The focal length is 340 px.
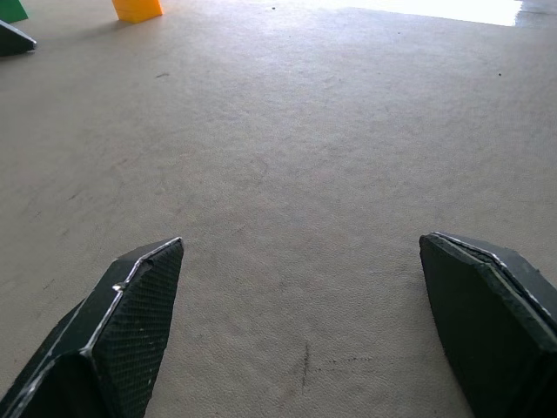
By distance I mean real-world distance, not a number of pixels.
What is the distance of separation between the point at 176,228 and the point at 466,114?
13.3cm

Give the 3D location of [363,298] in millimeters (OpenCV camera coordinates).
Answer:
(25, 25, 96)

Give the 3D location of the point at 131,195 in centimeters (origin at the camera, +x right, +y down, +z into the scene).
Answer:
(-5.6, -0.5, 13.6)

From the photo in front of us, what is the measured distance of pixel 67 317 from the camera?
0.06m

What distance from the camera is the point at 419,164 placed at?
13.1 cm

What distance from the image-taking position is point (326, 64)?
0.661ft

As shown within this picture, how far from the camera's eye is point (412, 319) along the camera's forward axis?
90 mm

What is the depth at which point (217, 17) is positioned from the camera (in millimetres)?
295

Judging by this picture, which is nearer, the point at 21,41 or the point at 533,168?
the point at 533,168

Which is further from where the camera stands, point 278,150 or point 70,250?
point 278,150

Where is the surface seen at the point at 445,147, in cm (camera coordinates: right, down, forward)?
(6.9, -2.5, 13.6)

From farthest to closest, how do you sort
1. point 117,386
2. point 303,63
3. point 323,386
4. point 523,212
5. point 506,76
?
point 303,63
point 506,76
point 523,212
point 323,386
point 117,386

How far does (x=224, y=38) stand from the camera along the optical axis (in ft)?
0.83

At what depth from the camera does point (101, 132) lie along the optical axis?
17.4cm

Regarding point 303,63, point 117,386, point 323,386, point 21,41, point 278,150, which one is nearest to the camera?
point 117,386

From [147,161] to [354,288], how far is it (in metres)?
0.10

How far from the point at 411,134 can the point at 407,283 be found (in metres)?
0.07

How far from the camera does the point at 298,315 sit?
0.09 m

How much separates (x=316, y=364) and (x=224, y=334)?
0.083 ft

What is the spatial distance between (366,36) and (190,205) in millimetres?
178

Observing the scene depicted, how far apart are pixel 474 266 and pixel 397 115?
10.1 cm

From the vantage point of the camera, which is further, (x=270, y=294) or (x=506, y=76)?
(x=506, y=76)

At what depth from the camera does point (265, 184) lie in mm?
131
